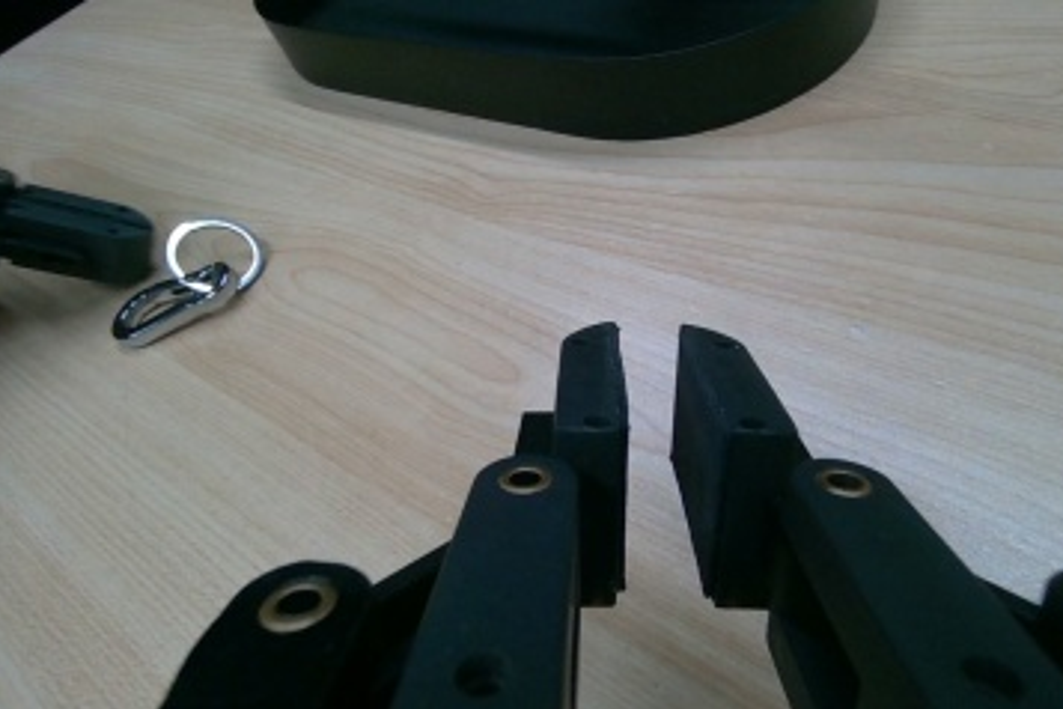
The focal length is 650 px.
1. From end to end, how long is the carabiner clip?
That's around 4.7 cm.
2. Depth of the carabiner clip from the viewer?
22.8 cm.
